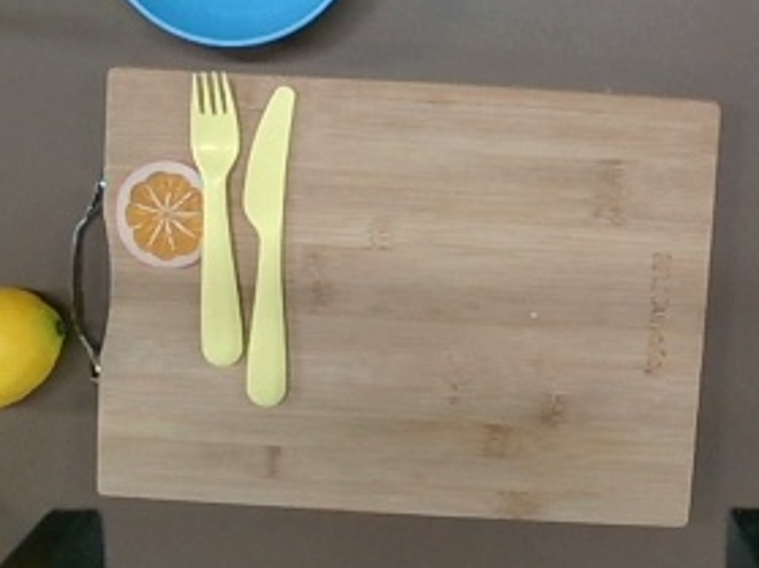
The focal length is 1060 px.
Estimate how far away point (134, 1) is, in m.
0.522
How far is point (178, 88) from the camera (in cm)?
56.3
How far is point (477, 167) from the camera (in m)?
0.568
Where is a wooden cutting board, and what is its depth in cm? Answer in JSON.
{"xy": [496, 256], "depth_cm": 57.2}
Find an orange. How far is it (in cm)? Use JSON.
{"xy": [159, 210], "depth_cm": 56.4}
